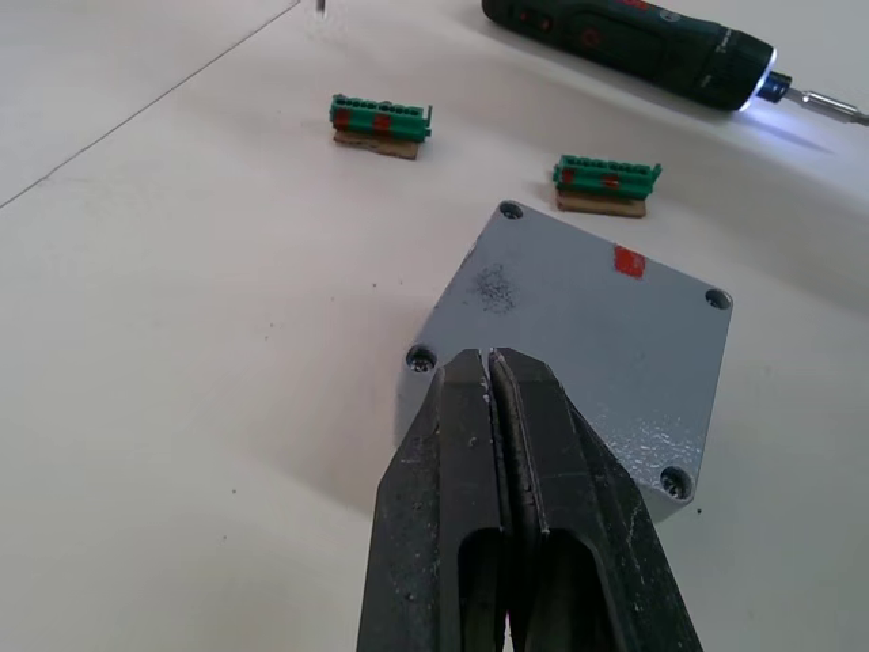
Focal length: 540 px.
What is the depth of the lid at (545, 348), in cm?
13.7
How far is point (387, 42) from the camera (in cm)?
31.4
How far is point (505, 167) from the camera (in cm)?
26.2
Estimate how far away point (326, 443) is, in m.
0.171
